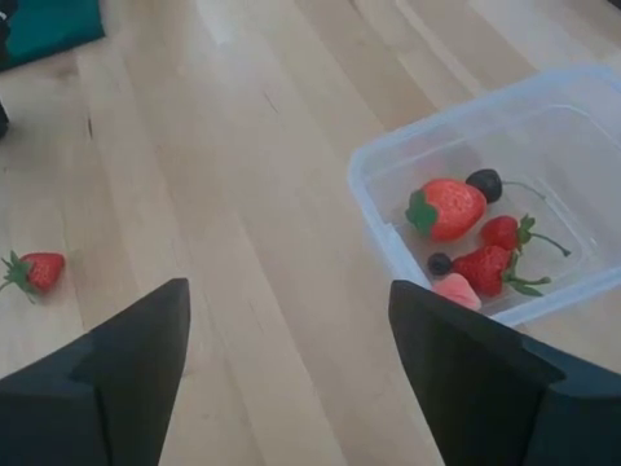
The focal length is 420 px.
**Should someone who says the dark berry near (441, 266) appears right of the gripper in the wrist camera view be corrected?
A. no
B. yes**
A.

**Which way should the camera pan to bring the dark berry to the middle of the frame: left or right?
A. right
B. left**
A.

